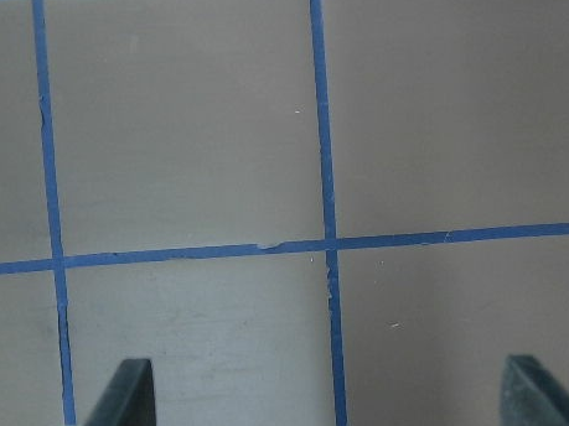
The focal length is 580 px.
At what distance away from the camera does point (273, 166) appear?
0.50 metres

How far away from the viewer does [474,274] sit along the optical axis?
49.2 centimetres

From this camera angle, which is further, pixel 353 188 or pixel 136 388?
pixel 353 188

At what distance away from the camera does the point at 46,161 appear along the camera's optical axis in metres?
0.50

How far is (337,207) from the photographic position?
0.49 m

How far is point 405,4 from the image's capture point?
0.49m

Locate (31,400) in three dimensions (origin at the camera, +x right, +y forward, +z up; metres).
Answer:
(-0.223, 0.506, -0.166)

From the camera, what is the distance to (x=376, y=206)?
1.620 feet

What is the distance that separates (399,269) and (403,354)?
0.243 feet

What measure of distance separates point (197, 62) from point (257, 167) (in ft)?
0.34

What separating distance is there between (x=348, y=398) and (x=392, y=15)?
32.8 centimetres

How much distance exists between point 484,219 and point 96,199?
13.08 inches

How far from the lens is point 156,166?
1.638 ft

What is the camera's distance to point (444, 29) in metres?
0.49

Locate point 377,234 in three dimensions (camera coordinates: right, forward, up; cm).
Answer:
(7.9, 49.4, -1.9)

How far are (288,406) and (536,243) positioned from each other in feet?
0.83

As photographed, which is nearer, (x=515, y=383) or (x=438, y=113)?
(x=515, y=383)

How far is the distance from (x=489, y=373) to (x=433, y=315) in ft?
0.23

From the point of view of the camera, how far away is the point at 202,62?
0.50m

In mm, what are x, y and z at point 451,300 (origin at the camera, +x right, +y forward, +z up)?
(143, 493, -75)

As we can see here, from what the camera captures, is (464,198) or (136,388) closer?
(136,388)
